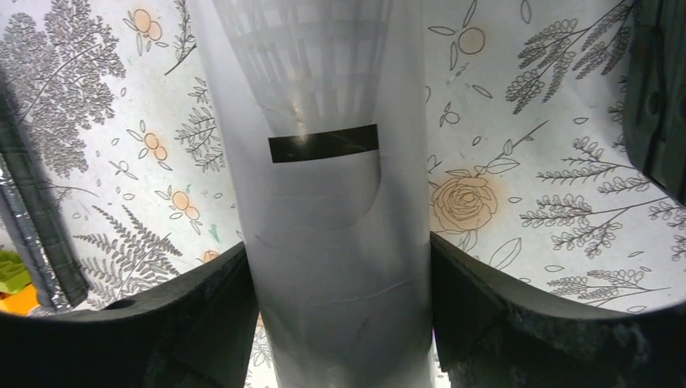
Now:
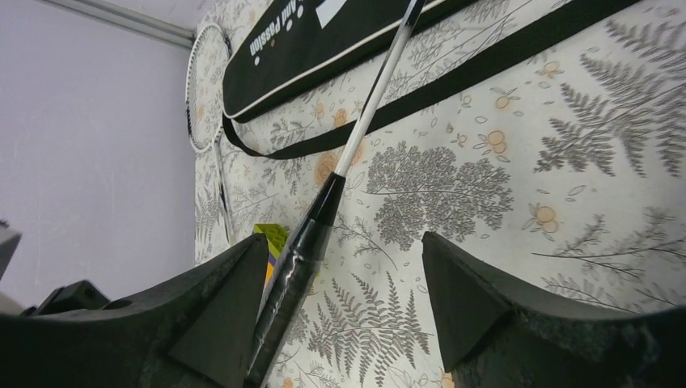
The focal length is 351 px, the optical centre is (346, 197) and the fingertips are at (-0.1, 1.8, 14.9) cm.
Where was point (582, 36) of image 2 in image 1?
out of view
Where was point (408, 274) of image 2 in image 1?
[109, 193]
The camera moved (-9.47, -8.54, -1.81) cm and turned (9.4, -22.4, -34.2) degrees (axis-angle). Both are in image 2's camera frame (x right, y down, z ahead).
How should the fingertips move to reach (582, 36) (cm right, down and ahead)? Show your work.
In image 1: out of view, so can't triangulate
Estimated depth: about 20.2 cm
Right of the camera: about 13.8 cm
Down from the camera: about -9.4 cm
From the fingertips = (right, down, depth) - fingertips = (13.8, -9.4, 20.2) - (-0.1, 1.8, 14.9) = (13.9, -11.2, 5.3) cm
Would the fingertips close on that exact spot? no
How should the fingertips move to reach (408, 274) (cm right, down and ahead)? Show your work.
In image 1: (109, 193)
Lens distortion: small
With the camera's turn undone = (109, 193) rotated by (-9.4, 22.4, 34.2) degrees = (289, 169)
Parallax in x = 289 - 408 = -119 px
Pixels from centre = 289 - 346 = -57 px
Depth = (focal length * move right - pixels from centre * move ahead) / parallax = (351 * (-9.47) - (-57) * (-1.81)) / (-119) = (-3323.97 - 103.17) / (-119) = -3427.14 / (-119) = 28.8 cm
Right of the camera = (x - centre x) * depth / focal length = (408 - 346) * 28.8 / 351 = 5.1 cm
Down from the camera = (y - centre y) * depth / focal length = (274 - 197) * 28.8 / 351 = 6.3 cm
From the fingertips = (right, down, depth) - fingertips = (5.1, 6.3, 28.8) - (-0.1, 1.8, 14.9) = (5.2, 4.5, 13.9) cm
Would the fingertips close on that exact spot? no
